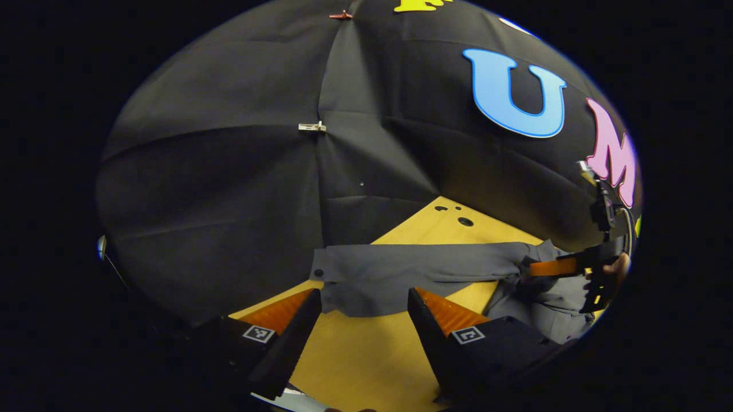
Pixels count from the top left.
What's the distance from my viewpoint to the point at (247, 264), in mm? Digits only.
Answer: 517
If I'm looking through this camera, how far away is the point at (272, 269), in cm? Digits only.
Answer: 59.0
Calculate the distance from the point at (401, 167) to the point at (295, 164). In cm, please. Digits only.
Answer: 37.2
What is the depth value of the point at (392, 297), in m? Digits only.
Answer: 0.248
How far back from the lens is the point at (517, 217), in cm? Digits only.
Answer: 47.4
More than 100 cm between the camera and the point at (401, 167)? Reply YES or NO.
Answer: NO.
